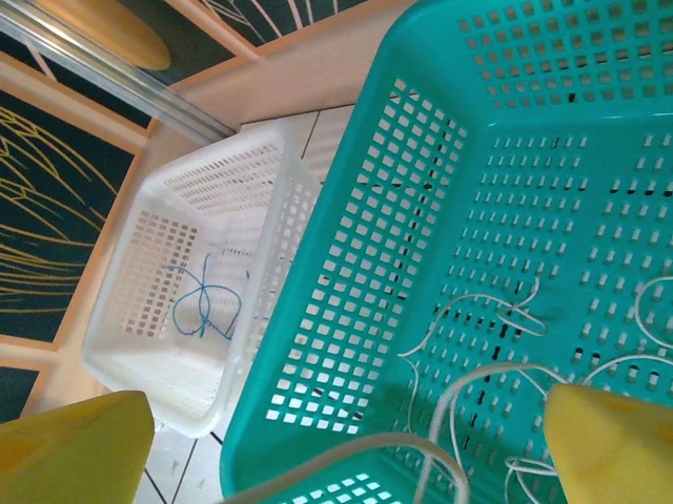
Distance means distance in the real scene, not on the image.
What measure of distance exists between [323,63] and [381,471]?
370mm

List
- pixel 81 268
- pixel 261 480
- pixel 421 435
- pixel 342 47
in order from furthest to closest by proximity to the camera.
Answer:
pixel 81 268
pixel 342 47
pixel 421 435
pixel 261 480

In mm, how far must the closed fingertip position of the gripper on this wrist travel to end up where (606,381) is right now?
198

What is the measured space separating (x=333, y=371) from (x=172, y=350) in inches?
13.63

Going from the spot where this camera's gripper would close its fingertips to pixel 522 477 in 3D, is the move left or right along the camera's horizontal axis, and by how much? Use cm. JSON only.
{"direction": "right", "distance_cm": 10.5}

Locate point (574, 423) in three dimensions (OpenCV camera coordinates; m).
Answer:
(0.047, 0.033, 0.082)

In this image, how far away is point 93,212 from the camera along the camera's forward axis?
61.8 cm

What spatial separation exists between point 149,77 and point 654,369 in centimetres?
66.9

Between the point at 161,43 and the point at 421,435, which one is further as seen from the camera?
the point at 161,43

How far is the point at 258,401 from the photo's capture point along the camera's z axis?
0.268 meters

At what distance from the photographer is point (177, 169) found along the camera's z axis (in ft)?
1.661

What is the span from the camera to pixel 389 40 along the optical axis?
285 mm

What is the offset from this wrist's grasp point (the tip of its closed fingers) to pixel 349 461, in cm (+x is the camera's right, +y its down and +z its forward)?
(0.8, 11.2, 20.1)

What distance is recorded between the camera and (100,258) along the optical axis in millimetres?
633

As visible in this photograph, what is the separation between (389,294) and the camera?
12.22 inches

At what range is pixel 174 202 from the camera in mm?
579

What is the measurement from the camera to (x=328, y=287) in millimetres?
284

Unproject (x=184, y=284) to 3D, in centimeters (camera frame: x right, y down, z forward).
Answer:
(-21.8, 4.0, 59.5)

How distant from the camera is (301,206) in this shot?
1.133 feet

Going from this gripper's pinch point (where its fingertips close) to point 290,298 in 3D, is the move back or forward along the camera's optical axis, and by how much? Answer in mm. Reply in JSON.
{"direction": "forward", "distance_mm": 182}

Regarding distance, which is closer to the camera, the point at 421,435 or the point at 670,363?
the point at 670,363

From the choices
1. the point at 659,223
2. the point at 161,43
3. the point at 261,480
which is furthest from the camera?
the point at 161,43

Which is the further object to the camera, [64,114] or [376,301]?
[64,114]

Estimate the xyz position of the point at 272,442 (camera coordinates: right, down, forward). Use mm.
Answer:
(-42, 124, 276)

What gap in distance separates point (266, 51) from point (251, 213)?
189mm

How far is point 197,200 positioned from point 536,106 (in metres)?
0.429

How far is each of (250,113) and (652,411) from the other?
617 mm
